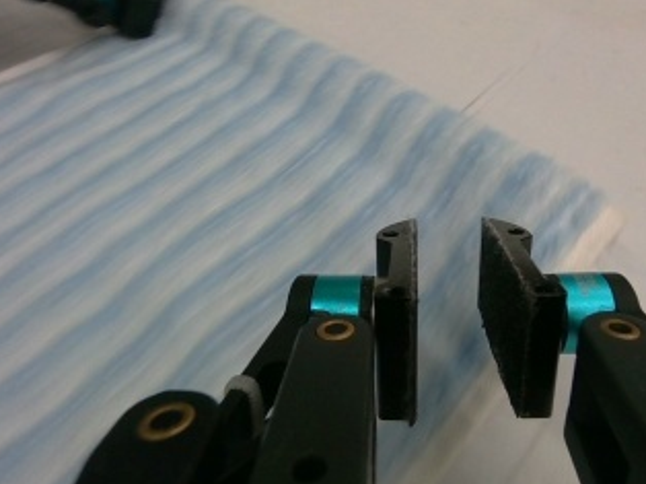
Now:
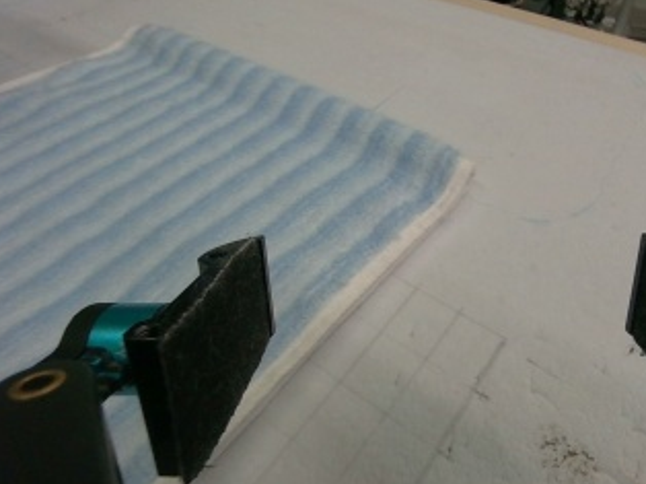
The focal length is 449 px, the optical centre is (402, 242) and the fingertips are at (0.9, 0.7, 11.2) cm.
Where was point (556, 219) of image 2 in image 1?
out of view
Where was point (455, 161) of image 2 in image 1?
[595, 206]
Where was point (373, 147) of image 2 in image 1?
[465, 164]
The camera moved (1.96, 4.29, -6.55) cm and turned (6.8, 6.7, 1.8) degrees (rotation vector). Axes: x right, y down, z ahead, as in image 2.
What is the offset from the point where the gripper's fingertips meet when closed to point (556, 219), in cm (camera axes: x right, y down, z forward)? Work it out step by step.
Match in image 1: out of view, so can't triangulate
Depth by eye ≈ 20.7 cm
Right of the camera = (x - centre x) × depth / focal length = (556 - 402) × 20.7 / 449 = 7.1 cm
Down from the camera = (y - centre y) × depth / focal length = (219 - 242) × 20.7 / 449 = -1.1 cm
From the fingertips = (right, down, depth) - fingertips = (7.1, -1.1, 20.7) - (0.9, 0.7, 11.2) = (6.2, -1.8, 9.5) cm
Between the fingers? no
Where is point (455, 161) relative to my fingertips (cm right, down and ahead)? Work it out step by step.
Match in image 1: (595, 206)
Lens distortion: small
Without the rotation = (595, 206) rotated by (-6.8, -6.7, -1.8) degrees = (535, 255)
Parallax in y = 255 - 161 = 94 px
Pixels from centre = 255 - 242 = 13 px
Depth = (focal length × move down - pixels from centre × move ahead) / parallax = (449 × 4.29 - 13 × (-6.55)) / 94 = (1926.21 - (-85.15)) / 94 = 2011.36 / 94 = 21.4 cm
Right of the camera = (x - centre x) × depth / focal length = (455 - 402) × 21.4 / 449 = 2.5 cm
Down from the camera = (y - centre y) × depth / focal length = (161 - 242) × 21.4 / 449 = -3.9 cm
From the fingertips = (right, down, depth) - fingertips = (2.5, -3.9, 21.4) - (0.9, 0.7, 11.2) = (1.6, -4.6, 10.2) cm
Between the fingers? no
